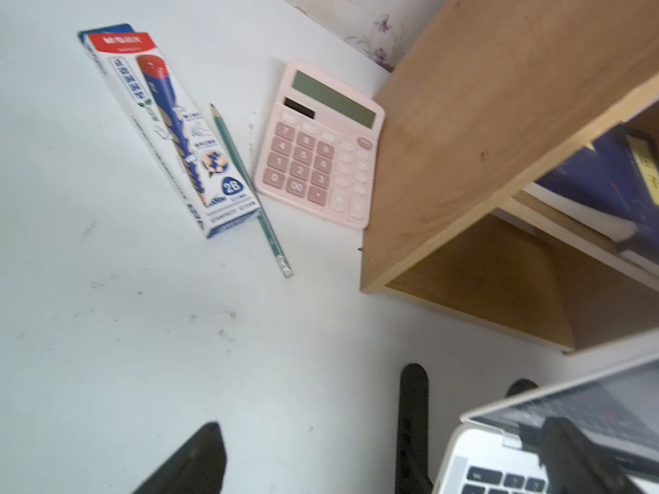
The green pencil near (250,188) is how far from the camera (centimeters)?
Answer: 35.1 cm
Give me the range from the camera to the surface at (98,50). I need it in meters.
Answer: 0.337 m
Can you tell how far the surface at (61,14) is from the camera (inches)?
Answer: 13.7 in
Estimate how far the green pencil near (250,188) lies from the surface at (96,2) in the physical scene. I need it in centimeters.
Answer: 21.0 cm
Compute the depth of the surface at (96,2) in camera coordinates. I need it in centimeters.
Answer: 36.6 cm
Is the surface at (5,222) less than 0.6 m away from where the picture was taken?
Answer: yes
